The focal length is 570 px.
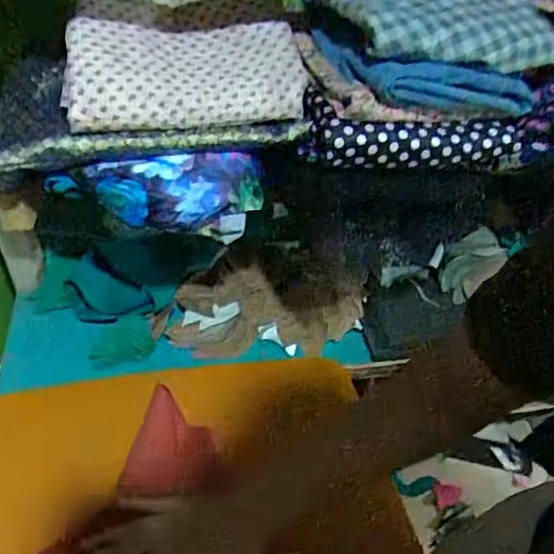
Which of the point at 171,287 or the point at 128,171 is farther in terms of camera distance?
the point at 171,287

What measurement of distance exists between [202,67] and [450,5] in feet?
0.867

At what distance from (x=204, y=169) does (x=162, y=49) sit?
0.137 m

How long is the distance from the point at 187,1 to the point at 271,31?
0.357 ft

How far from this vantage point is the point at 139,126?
1.957 feet

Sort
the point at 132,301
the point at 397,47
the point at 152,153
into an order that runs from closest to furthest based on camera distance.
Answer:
the point at 397,47 < the point at 152,153 < the point at 132,301

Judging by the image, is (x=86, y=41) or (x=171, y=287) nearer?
(x=86, y=41)

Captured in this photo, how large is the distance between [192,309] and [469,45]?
0.495m

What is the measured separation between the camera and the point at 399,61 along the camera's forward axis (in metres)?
0.567

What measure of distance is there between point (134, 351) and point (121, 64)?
0.374 metres

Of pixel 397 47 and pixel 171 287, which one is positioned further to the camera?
pixel 171 287

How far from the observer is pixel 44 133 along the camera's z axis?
606 mm

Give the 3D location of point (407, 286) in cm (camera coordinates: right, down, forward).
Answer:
(20.6, 1.5, 90.2)

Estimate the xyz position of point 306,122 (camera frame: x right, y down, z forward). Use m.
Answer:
(0.032, -0.169, 0.629)

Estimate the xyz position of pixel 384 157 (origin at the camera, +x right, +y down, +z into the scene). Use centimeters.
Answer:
(11.5, -12.8, 61.3)

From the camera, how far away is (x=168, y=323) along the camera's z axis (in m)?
0.813

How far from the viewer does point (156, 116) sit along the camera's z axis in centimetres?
59.5

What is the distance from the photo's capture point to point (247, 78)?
2.032 ft

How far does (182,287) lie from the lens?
2.911 feet

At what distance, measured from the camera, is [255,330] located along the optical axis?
0.827m

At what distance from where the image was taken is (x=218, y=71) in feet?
2.035

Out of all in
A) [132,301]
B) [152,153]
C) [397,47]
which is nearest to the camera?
[397,47]

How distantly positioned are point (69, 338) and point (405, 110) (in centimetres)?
56.0
